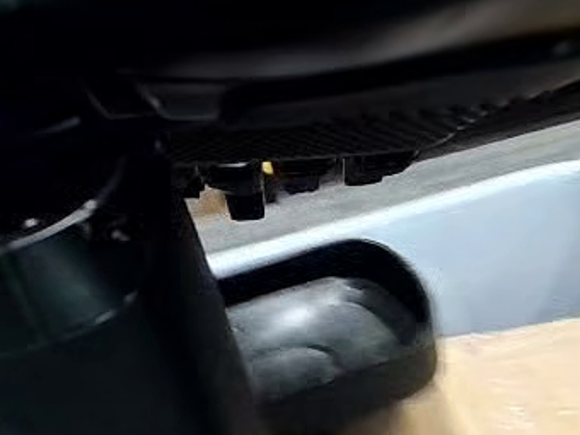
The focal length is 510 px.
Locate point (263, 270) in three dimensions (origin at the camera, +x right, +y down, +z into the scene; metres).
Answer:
(-0.015, 0.030, 0.291)

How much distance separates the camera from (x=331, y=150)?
7.5cm

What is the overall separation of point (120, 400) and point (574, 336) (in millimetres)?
290

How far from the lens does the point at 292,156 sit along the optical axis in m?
0.08

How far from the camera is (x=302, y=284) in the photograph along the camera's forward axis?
0.951 feet

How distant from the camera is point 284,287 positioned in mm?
292

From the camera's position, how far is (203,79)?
2.14 inches

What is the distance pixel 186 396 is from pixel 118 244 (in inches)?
0.84

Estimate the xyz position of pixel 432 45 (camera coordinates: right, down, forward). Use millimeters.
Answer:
(14, -17, 55)

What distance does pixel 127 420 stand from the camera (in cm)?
5.9

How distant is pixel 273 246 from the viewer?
0.30m

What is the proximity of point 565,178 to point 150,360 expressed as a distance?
0.30 metres

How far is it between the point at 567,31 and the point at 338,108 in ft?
0.08

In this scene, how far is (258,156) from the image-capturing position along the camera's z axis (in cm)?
7.4

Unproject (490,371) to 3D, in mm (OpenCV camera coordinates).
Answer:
(107, 82, 275)

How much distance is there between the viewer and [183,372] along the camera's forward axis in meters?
0.06
